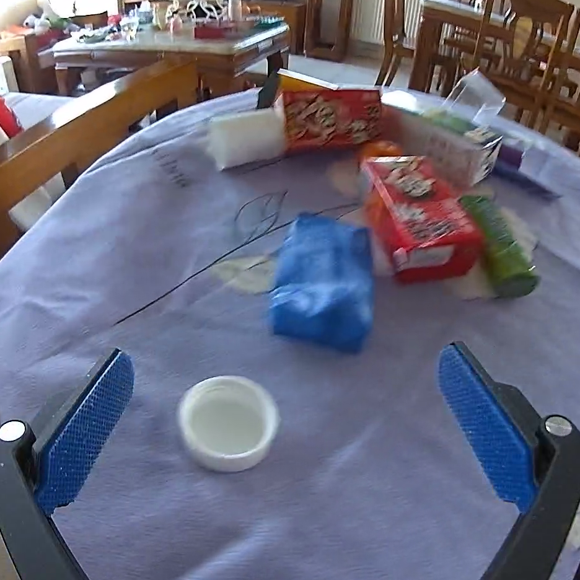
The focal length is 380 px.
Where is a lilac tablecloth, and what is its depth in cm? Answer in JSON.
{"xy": [144, 252], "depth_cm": 22.1}
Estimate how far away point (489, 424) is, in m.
0.071
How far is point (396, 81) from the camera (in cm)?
258.8
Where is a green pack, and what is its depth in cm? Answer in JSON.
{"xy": [500, 245], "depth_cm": 21.6}
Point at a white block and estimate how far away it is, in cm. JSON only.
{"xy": [246, 137], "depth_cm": 28.4}
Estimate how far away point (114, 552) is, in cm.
9.7
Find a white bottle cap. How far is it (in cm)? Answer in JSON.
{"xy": [228, 422], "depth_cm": 14.8}
